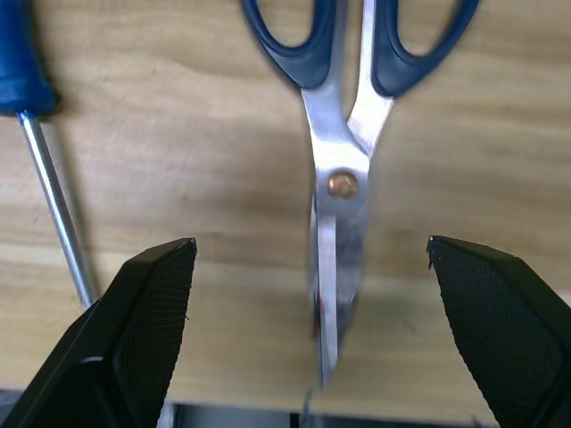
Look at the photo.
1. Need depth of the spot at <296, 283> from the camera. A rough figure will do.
13 cm
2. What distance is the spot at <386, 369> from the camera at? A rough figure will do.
14 cm
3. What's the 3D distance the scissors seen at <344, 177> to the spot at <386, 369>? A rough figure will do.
8 cm
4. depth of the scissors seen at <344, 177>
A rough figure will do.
12 cm
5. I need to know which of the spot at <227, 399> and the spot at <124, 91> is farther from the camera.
the spot at <227, 399>
